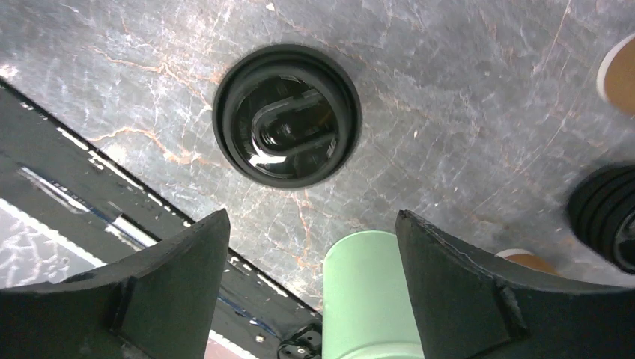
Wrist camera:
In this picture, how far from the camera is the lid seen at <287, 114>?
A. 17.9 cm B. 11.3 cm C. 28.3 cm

A.

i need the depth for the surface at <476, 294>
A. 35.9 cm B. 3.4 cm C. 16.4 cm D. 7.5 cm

D.

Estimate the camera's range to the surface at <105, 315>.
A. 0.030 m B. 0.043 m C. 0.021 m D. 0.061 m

D.

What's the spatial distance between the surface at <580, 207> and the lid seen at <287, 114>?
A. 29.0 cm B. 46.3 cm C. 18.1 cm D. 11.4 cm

A.

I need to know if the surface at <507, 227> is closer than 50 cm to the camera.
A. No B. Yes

B.

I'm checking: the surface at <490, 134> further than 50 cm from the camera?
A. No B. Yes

A.

